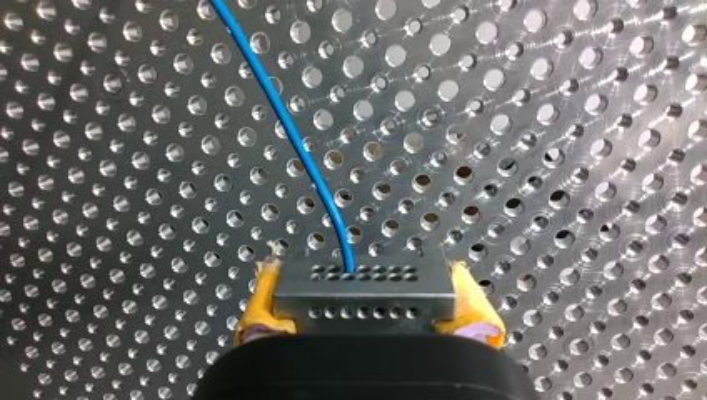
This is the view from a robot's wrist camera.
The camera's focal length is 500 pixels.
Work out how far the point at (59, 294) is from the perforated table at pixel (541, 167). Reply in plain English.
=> That's roughly 27.8 cm.
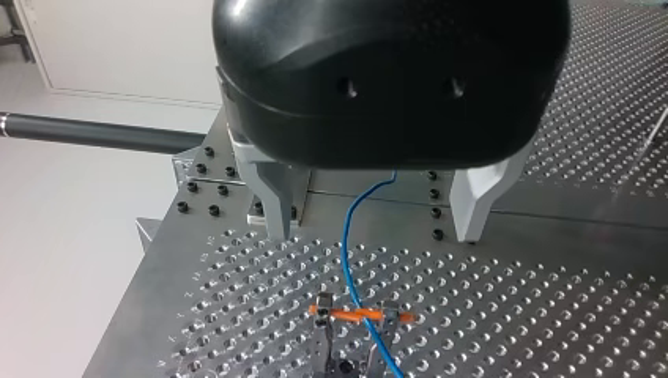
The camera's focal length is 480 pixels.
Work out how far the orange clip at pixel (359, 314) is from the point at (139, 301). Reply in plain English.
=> That's roughly 25.3 cm.
